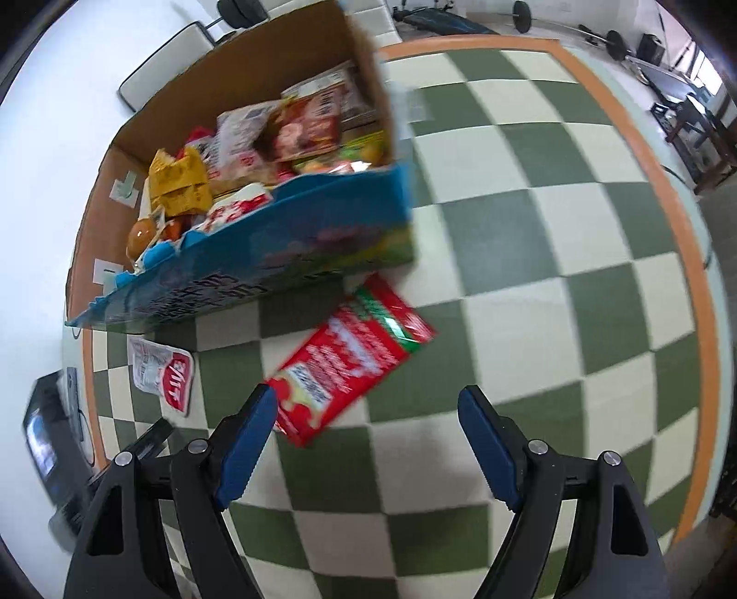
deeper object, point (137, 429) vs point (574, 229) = Point (137, 429)
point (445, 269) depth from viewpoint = 18.9 centimeters
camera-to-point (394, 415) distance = 18.3 centimeters
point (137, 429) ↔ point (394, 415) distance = 32.8 centimeters
